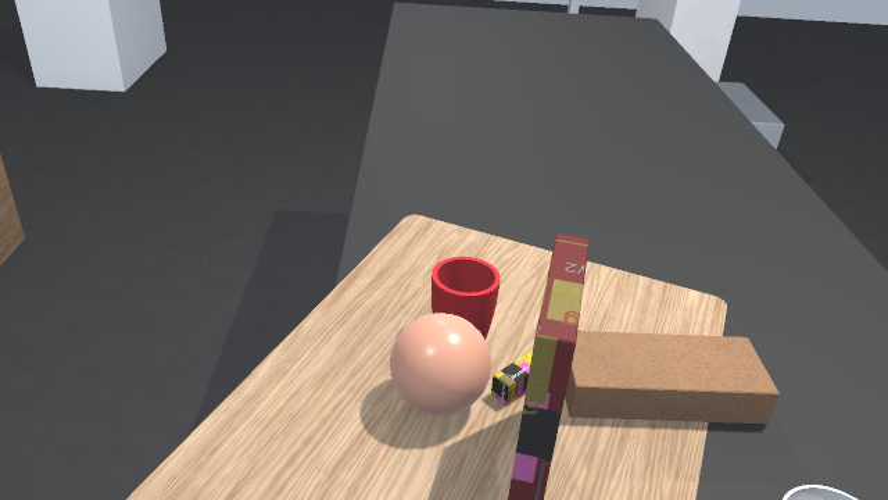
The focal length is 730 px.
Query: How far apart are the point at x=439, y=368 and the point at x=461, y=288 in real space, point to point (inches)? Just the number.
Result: 5
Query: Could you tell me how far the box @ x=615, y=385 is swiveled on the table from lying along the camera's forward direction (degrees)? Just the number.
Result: 87
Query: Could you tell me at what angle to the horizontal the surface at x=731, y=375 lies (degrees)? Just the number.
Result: 0
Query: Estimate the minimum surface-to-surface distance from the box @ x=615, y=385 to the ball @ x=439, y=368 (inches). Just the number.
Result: 2
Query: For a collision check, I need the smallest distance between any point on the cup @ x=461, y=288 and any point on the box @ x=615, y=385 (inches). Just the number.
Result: 2
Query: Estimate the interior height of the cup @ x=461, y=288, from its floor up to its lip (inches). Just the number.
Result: 2
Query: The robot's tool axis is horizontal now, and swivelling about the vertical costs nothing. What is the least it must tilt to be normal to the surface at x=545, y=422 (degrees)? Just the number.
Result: 0
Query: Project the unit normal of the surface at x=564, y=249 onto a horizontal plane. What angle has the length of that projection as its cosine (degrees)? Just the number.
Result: 90
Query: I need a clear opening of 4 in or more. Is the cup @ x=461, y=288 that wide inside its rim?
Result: no
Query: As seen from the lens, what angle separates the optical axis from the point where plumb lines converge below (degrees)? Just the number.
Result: 57
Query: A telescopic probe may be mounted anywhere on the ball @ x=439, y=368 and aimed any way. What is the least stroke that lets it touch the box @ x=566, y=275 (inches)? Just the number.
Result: 1
